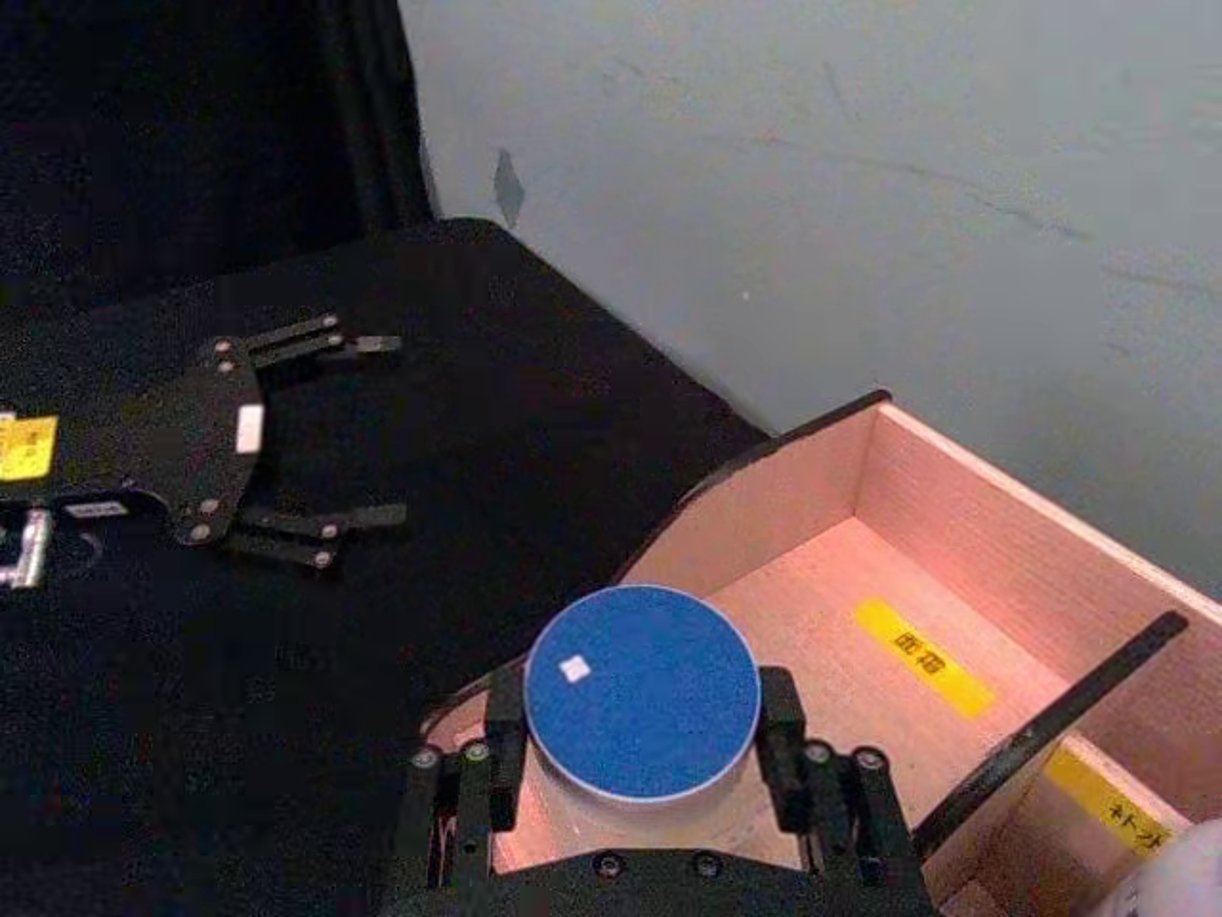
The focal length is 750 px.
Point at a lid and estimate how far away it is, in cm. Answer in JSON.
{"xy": [644, 690], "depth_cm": 14.8}
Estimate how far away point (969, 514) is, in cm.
24.5
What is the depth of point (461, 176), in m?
0.797
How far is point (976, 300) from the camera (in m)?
0.313
